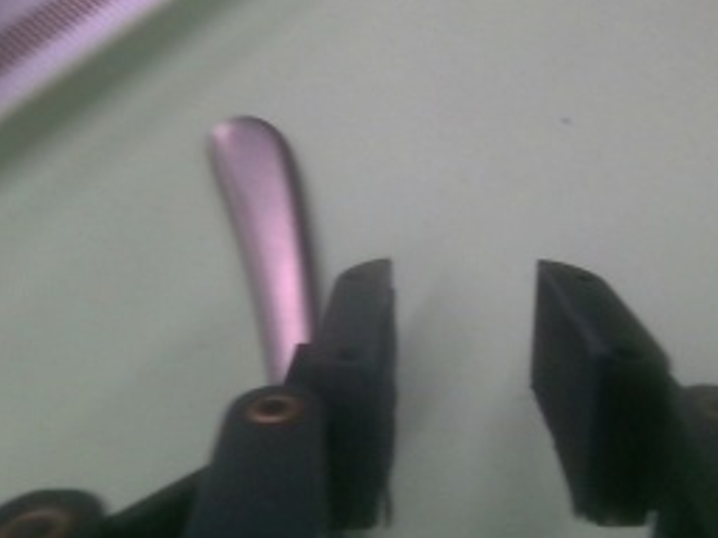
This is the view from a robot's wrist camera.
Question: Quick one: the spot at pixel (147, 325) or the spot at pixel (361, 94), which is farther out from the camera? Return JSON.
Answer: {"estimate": "spot at pixel (361, 94)"}

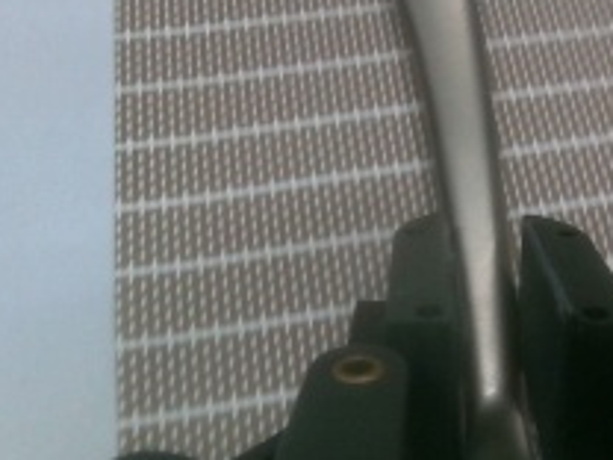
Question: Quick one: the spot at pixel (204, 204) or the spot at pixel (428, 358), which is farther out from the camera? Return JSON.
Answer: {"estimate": "spot at pixel (204, 204)"}

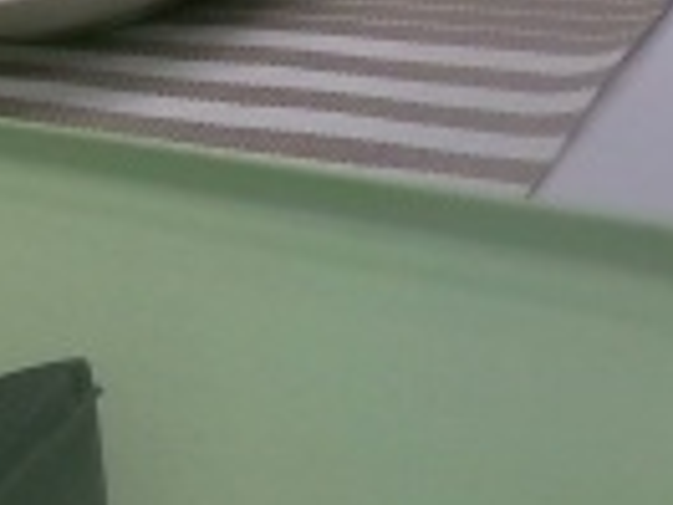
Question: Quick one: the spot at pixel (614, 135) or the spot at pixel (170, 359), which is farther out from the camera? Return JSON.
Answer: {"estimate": "spot at pixel (614, 135)"}

